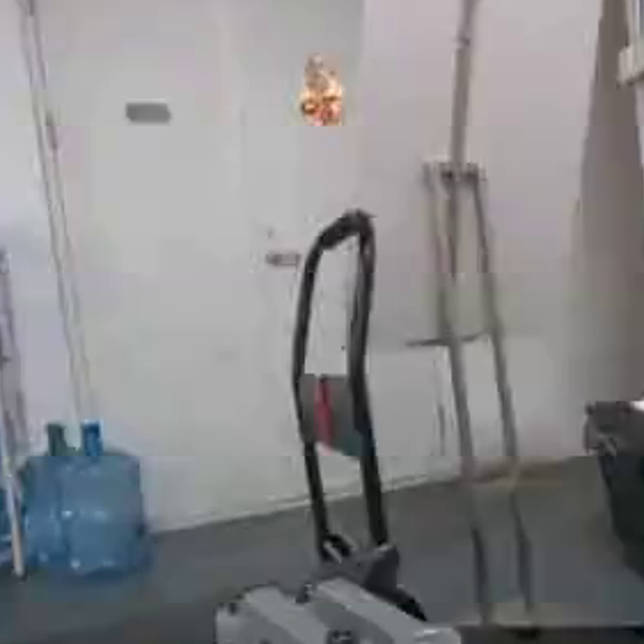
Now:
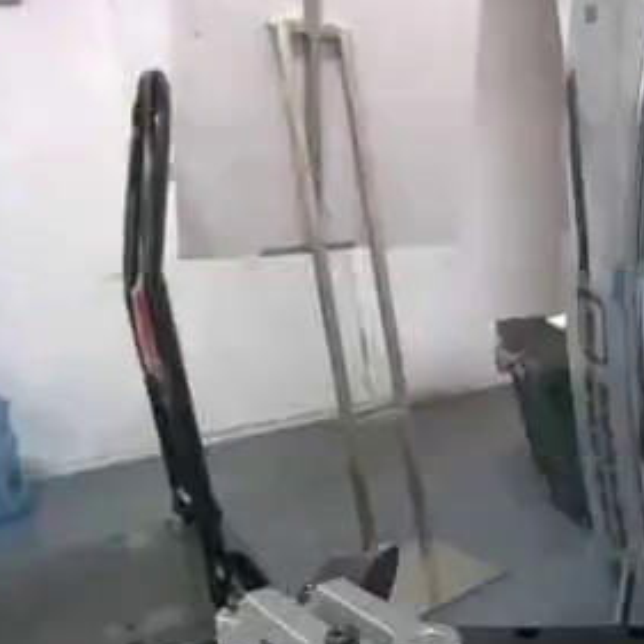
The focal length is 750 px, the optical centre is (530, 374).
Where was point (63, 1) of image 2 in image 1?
[205, 120]
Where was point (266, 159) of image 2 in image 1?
[417, 270]
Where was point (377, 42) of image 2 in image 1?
[504, 176]
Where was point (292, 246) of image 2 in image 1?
[430, 339]
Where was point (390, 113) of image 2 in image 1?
[512, 232]
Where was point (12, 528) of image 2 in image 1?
[138, 575]
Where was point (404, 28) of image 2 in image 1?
[526, 165]
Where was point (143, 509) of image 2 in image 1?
[252, 563]
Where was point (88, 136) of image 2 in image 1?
[213, 230]
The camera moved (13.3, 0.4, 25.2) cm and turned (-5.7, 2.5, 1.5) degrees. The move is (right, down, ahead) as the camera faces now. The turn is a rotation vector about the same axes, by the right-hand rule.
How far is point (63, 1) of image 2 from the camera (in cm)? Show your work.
In image 1: (205, 120)
Lens distortion: too large to triangulate
Depth by eye ≈ 245.7 cm
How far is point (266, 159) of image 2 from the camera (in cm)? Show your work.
In image 1: (417, 270)
Lens distortion: small
With the camera's turn undone = (417, 270) rotated by (5.7, -2.5, -1.5) degrees = (377, 195)
Shift in x = 377 - 266 = 111 px
Pixels from centre = 377 - 530 = -153 px
Depth = (focal length * move right - pixels from centre * move ahead) / shift = (750 * 13.3 - (-153) * 25.2) / 111 = (9975 - (-3855.6)) / 111 = 13830.6 / 111 = 124.6 cm
